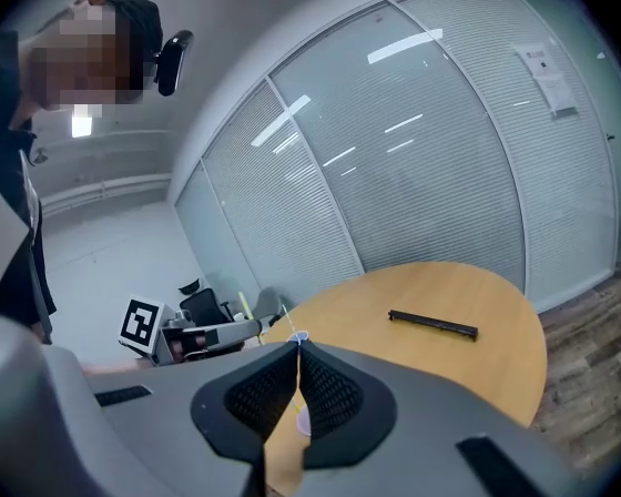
[INFO] estimated depth of point (250, 152): 128.9 cm.
[INFO] distance from camera to point (368, 270): 113.4 cm.
[INFO] point (231, 146) camera distance: 136.7 cm.
[INFO] point (304, 184) camera depth: 116.3 cm.
[INFO] point (304, 184) / point (250, 152) distance: 60.8 cm.
[INFO] point (333, 128)/point (408, 357) farther from lens: Point (333, 128).
[INFO] 3D distance between point (408, 357) and point (231, 146): 188.1 cm.
[INFO] point (277, 144) camera distance: 116.0 cm.
